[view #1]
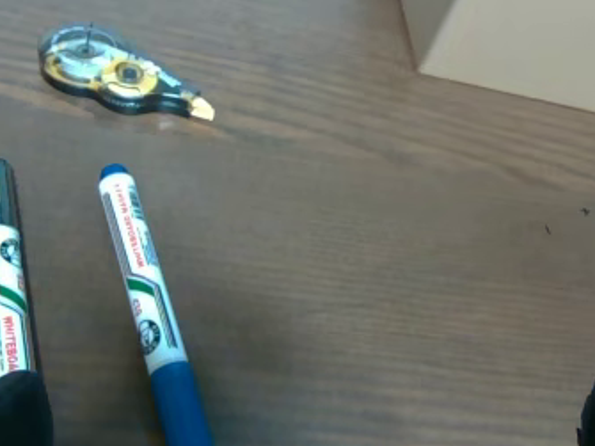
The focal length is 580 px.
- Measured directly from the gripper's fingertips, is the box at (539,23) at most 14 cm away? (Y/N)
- N
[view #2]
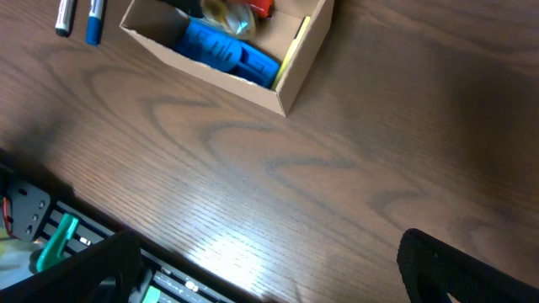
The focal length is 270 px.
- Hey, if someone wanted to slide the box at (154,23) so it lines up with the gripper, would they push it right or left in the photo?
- right
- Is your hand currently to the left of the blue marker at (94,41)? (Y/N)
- N
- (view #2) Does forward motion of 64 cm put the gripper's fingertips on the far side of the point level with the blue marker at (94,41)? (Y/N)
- Y
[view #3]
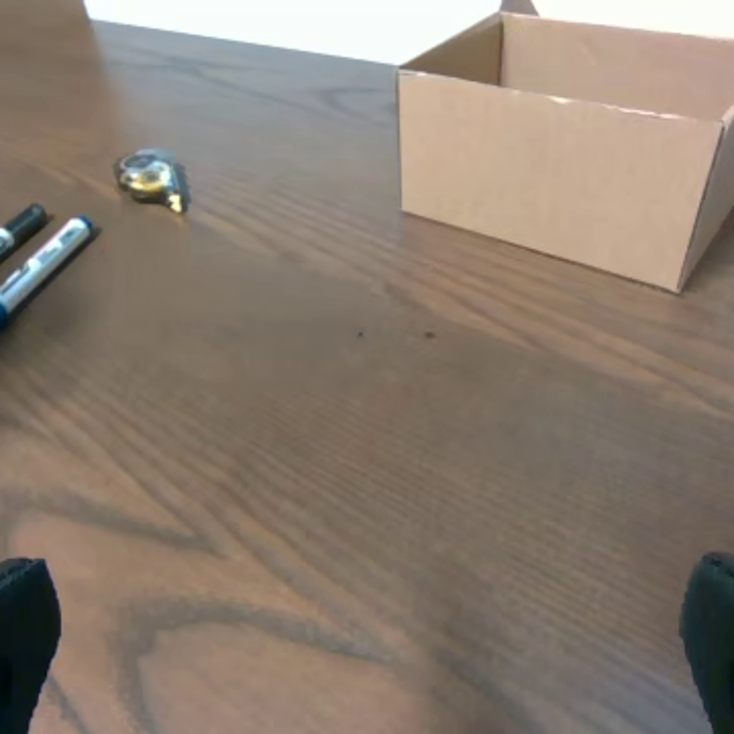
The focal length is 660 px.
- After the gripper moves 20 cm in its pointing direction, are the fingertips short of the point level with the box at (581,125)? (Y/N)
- Y
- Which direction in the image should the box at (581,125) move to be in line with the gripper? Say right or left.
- left
